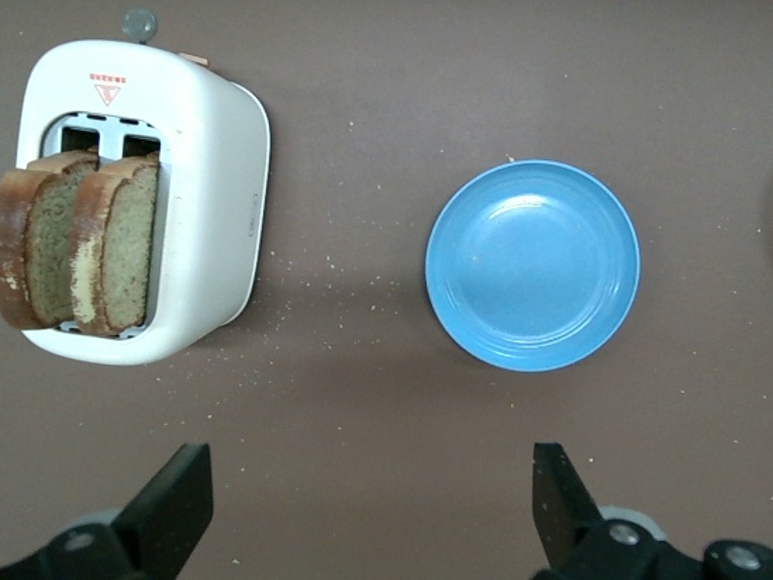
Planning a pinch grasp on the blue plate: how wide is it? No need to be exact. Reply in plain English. The real-world width of the blue plate is close to 20 centimeters.
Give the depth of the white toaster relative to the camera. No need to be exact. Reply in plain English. The camera sees the white toaster at a depth of 38 centimeters.
